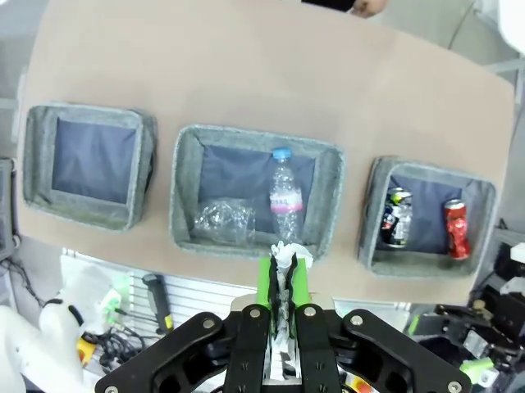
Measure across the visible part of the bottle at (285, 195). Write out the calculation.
Physical size ≈ 5.6 cm
Edge pixels: (270, 195), (301, 195)
Size in the image = 301 - 270 = 31 px
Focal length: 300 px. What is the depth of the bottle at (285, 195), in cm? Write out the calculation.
Distance from the camera = focal length * physical size / size in the image = 300 * 5.6 / 31 = 54.2 cm
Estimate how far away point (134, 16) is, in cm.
48.9
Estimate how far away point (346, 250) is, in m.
0.60
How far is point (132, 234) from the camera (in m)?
0.58
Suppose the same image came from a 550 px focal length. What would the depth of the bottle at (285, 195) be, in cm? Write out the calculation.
Distance from the camera = focal length * physical size / size in the image = 550 * 5.6 / 31 = 99.4 cm
